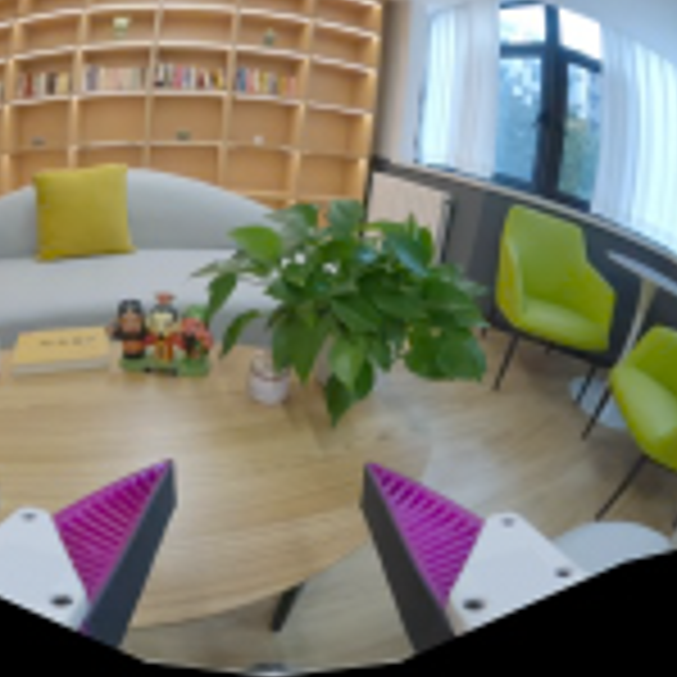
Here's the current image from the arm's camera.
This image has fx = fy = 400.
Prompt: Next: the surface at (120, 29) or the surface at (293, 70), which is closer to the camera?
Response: The surface at (120, 29) is the nearer one.

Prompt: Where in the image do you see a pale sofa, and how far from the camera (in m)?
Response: (84, 288), 1.03 metres

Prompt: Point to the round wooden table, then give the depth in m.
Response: (220, 447), 0.55 metres

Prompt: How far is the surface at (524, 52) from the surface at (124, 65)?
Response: Around 3.00 metres, point to point.

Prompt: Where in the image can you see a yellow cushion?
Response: (79, 211)

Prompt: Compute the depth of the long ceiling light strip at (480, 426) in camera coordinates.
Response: This photo doesn't show any long ceiling light strip.

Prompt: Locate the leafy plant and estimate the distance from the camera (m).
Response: (343, 283), 0.54 metres

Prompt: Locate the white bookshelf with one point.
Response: I don't see the white bookshelf anywhere in the frame.

